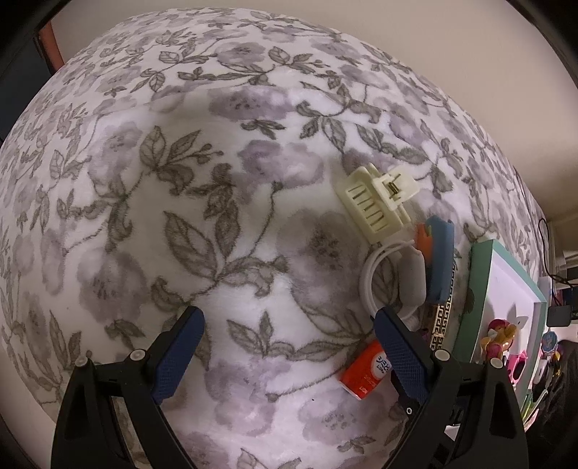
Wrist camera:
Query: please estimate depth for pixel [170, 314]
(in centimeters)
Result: about 12.7 centimeters
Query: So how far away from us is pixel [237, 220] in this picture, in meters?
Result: about 0.146 meters
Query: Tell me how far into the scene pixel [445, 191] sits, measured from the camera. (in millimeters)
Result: about 181 millimeters
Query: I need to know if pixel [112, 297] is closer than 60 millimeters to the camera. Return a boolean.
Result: false
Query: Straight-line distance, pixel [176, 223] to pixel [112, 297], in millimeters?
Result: about 75 millimeters
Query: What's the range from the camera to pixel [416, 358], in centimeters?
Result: about 6.6 centimeters
